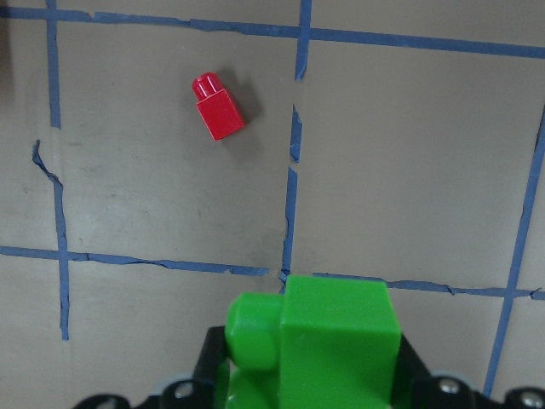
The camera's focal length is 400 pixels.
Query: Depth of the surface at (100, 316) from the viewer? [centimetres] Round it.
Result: The surface at (100, 316) is at a depth of 44 centimetres.
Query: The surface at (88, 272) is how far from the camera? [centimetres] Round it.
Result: The camera is separated from the surface at (88, 272) by 43 centimetres.
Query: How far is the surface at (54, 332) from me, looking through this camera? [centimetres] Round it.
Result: Seen from the camera, the surface at (54, 332) lies at a depth of 45 centimetres.
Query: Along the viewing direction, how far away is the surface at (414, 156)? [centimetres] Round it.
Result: The surface at (414, 156) sits 39 centimetres from the camera.
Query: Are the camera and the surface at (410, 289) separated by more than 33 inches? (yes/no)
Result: No.
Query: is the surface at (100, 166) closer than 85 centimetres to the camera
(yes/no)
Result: Yes.
